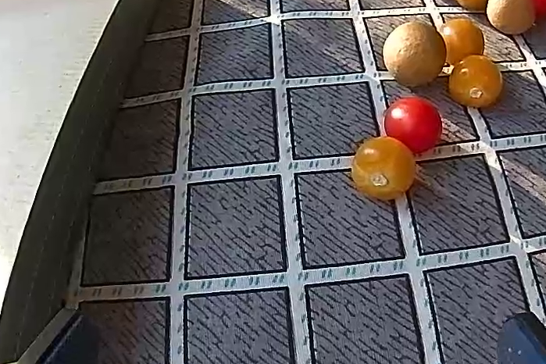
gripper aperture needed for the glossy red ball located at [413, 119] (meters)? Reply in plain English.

About 0.02 m, judging by the image.

